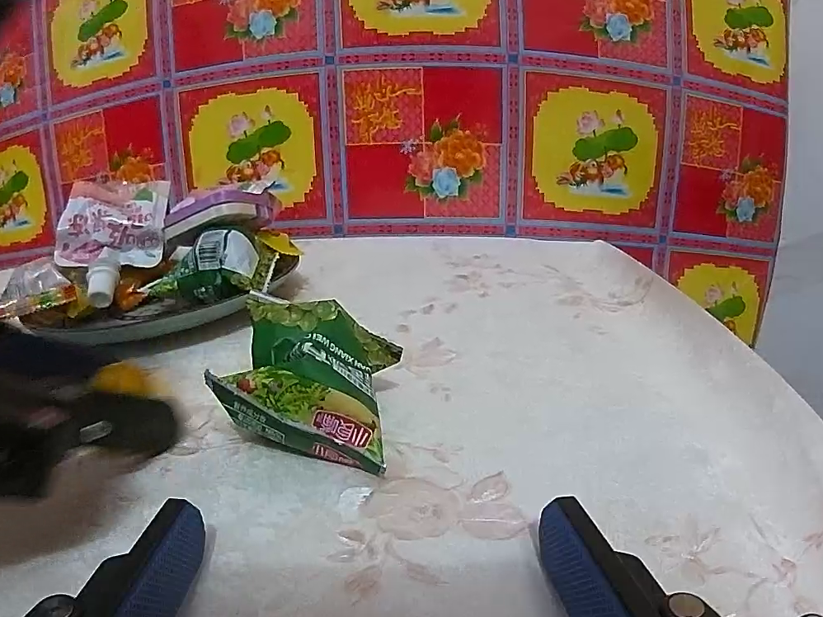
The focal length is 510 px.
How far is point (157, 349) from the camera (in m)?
0.23
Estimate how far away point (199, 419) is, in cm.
17.8
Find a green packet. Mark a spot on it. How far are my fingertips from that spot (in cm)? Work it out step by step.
Where the fingertips would meet: at (378, 506), depth ≈ 12.9 cm
Green packet: at (306, 392), depth ≈ 14.9 cm
Ahead = object depth - fingertip depth = 14.9 - 12.9 = 2.0 cm
Right of the fingertips ≈ -2.1 cm
Down from the fingertips ≈ -2.9 cm
Straight-line distance = √(ahead² + right² + down²) = √(2.0² + (-2.1)² + (-2.9)²) = 4.1 cm
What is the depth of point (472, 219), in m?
0.41
